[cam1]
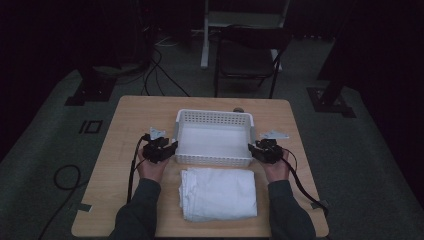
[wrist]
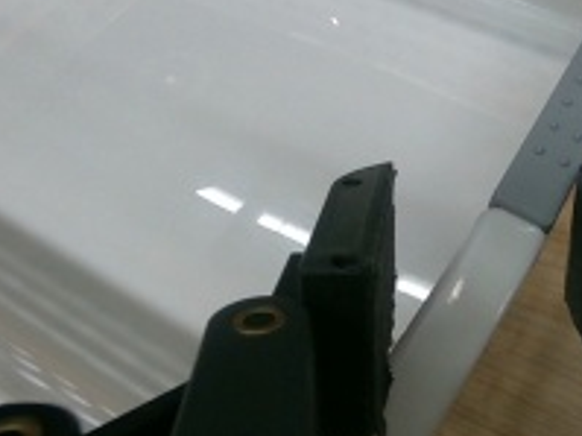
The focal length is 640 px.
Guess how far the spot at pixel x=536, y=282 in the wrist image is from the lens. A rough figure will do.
17cm

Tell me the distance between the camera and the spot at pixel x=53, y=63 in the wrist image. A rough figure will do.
26cm

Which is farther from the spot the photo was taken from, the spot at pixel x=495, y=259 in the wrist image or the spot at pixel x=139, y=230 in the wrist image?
the spot at pixel x=139, y=230 in the wrist image

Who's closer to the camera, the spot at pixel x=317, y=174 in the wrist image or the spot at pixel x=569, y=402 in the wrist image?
the spot at pixel x=569, y=402 in the wrist image

